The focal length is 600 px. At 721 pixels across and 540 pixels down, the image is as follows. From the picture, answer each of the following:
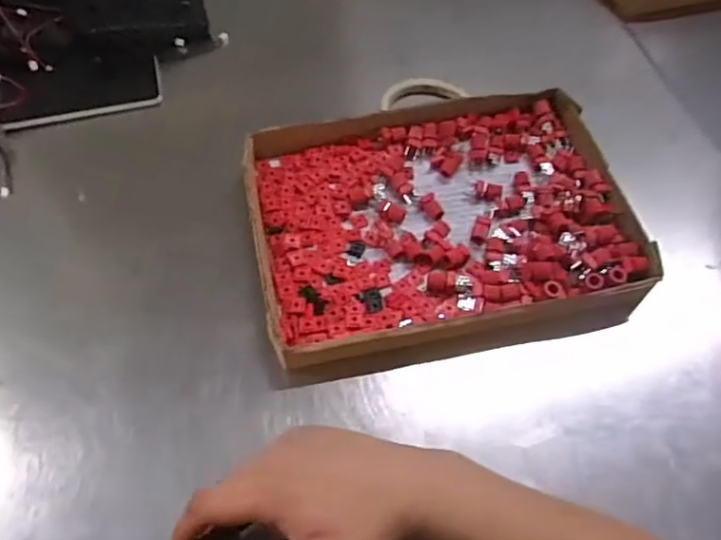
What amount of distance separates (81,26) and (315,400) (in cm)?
50.2

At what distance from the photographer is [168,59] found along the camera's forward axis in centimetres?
67.2

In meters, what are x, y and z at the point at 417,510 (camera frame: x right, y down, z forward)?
(0.032, 0.137, 0.342)

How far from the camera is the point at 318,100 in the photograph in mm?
848

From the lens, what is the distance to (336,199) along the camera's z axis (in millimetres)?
549

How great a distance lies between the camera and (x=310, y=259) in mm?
514

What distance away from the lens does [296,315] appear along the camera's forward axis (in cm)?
48.2

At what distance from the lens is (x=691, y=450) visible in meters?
0.431

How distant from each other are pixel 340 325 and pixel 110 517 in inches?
8.27

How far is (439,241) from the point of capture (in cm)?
51.6

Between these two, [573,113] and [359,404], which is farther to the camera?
[573,113]

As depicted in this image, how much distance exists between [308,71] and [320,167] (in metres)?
0.346

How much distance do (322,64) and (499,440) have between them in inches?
23.63

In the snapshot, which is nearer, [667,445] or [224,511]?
[224,511]

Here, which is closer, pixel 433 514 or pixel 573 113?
pixel 433 514

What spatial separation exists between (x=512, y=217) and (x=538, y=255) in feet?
0.193

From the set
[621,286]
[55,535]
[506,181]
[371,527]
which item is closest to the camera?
[371,527]

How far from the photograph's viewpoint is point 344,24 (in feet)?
2.739

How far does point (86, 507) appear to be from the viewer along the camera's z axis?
415 mm

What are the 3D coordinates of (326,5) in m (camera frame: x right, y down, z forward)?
(-0.047, -0.370, 0.837)

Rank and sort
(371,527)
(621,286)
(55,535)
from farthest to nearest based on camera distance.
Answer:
(621,286) > (55,535) > (371,527)

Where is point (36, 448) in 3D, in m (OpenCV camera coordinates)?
(-0.236, 0.130, 0.436)

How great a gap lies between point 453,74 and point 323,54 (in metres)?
0.185
